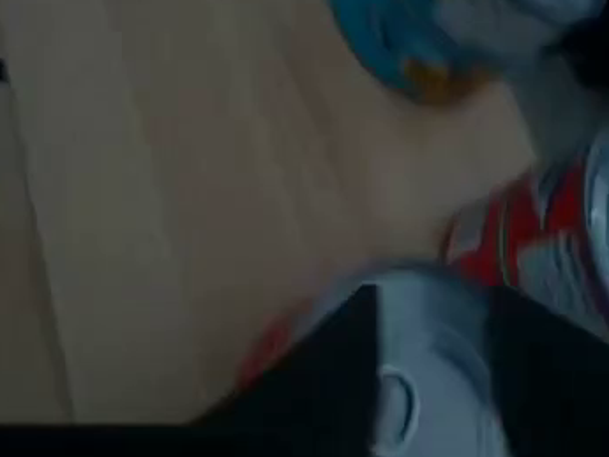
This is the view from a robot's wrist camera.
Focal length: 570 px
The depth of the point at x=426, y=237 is twenty centimetres.
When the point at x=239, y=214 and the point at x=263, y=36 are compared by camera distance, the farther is the point at x=263, y=36.
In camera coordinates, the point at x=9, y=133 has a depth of thirty centimetres.
